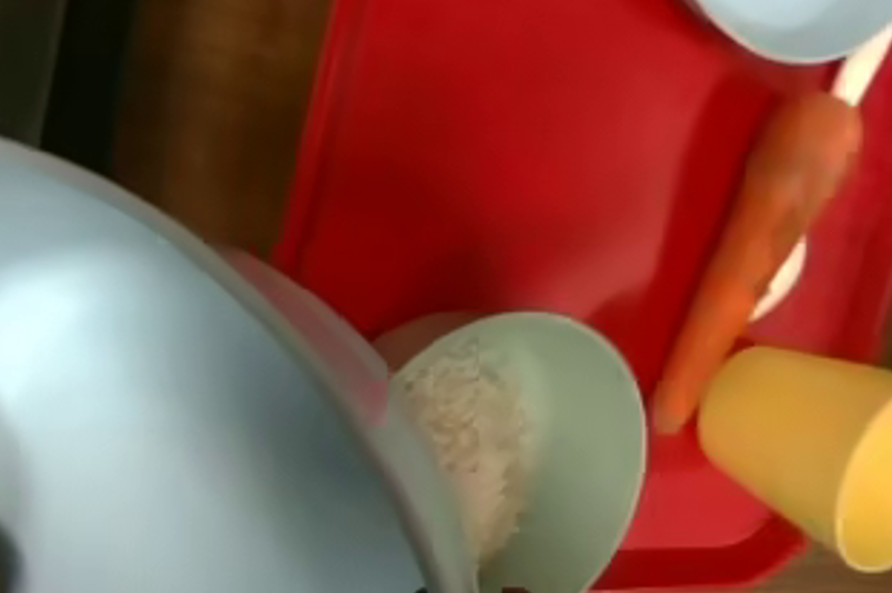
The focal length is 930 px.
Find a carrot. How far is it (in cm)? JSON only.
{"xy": [807, 144], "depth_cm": 34.6}
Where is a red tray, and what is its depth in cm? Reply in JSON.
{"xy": [540, 110], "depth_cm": 31.9}
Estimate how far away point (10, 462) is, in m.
0.141
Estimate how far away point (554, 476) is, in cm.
33.8
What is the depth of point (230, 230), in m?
0.274
